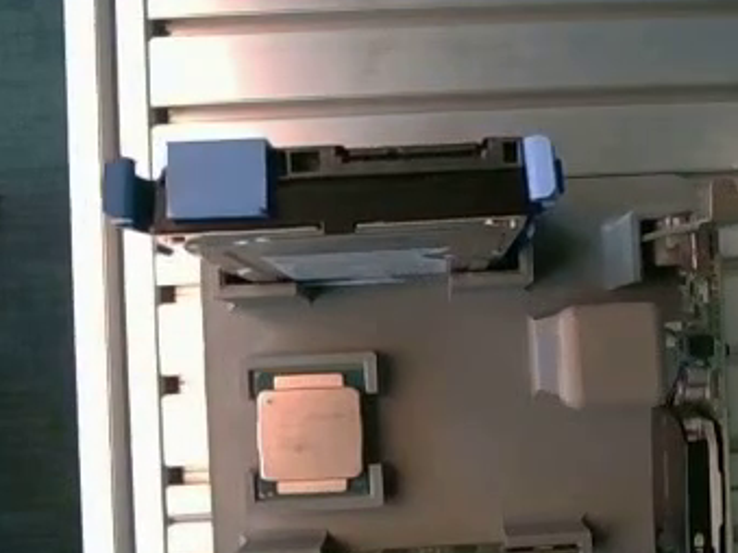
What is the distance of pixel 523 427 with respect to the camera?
0.365m

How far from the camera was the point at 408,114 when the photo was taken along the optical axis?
39.0 centimetres

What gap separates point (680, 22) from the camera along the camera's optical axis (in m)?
0.385

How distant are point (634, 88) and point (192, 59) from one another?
7.88 inches

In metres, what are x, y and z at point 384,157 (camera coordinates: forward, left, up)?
(0.229, -0.004, 0.031)

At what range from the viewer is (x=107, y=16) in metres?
0.405

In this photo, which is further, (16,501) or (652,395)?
(16,501)

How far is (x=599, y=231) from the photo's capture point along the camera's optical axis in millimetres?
370

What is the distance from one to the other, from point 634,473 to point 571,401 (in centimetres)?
14.8

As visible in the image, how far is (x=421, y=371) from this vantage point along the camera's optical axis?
0.370 m

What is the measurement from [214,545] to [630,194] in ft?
0.779

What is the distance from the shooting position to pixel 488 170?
226 millimetres

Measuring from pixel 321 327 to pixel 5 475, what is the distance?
3.382ft

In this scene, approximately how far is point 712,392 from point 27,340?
1.146 meters

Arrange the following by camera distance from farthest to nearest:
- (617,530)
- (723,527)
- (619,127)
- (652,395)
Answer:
(619,127), (617,530), (723,527), (652,395)

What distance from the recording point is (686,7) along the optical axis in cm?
38.5

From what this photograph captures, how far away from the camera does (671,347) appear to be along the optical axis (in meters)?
0.340

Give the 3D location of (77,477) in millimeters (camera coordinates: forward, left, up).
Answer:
(1236, 406, -283)

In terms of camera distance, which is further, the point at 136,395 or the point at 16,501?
the point at 16,501

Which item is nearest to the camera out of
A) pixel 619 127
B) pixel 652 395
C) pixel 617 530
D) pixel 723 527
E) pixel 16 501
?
pixel 652 395

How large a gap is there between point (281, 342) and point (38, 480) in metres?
0.997

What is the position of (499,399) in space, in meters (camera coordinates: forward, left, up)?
(0.366, -0.057, -0.053)

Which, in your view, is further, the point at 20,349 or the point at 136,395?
the point at 20,349
